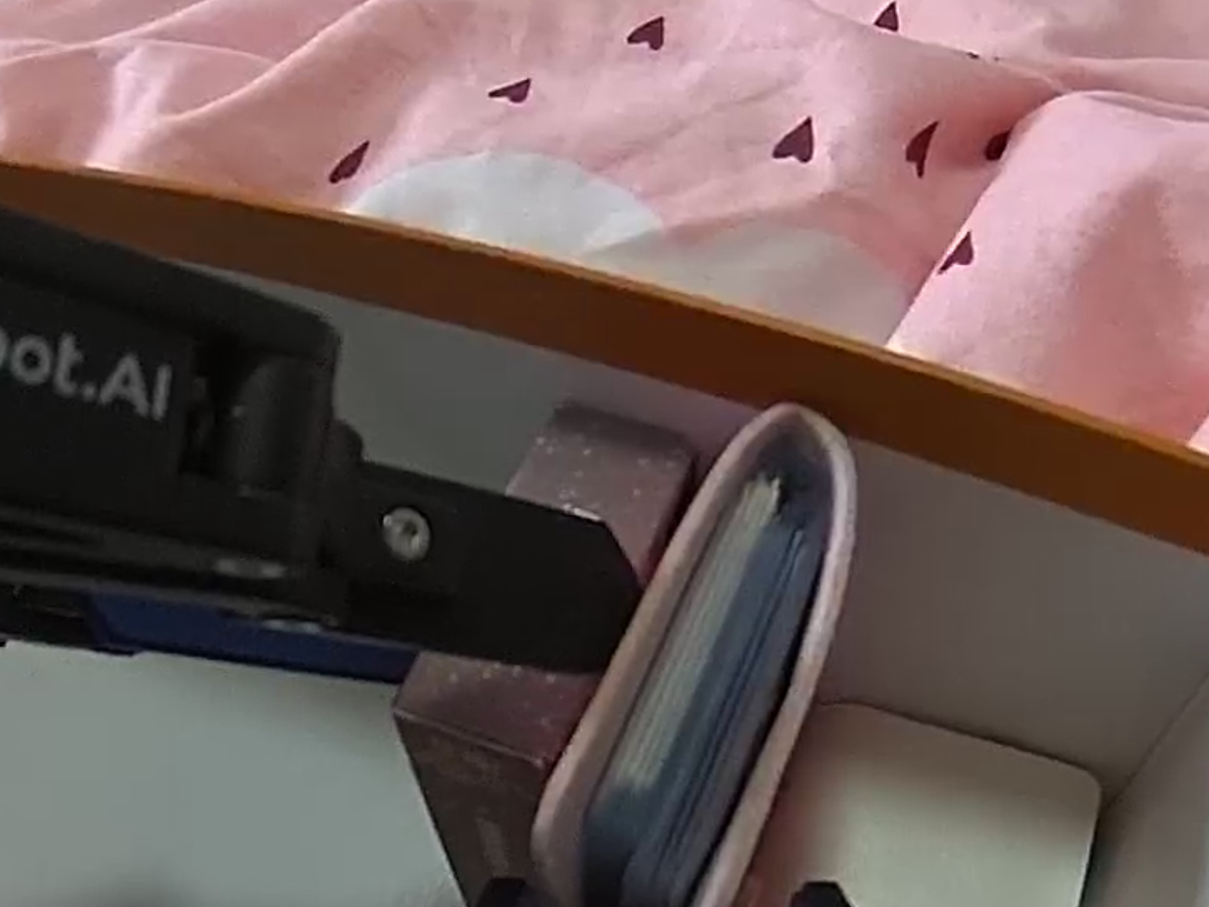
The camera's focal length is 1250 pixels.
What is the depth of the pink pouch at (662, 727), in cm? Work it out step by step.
True size ≈ 2.2 cm
Edge pixels: (591, 704), (786, 768)
Size in pixels = √((786 - 591)² + (768 - 704)²) = 205 px
Depth = focal length × true size / size in pixels = 1250 × 2.2 / 205 = 13.4 cm
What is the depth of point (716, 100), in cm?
29.6
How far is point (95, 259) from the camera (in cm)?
7.3
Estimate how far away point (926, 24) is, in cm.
36.2
